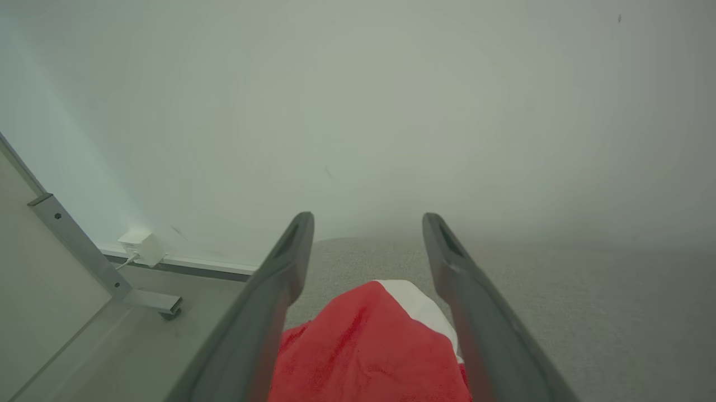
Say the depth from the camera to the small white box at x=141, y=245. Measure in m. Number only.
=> 0.680
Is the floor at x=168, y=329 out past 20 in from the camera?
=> yes
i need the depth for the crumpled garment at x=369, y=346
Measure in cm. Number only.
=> 20.6
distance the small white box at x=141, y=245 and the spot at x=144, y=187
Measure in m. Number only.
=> 0.182
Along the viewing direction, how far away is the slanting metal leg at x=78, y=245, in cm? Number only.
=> 58.5
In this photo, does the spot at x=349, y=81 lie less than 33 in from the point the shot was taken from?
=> yes
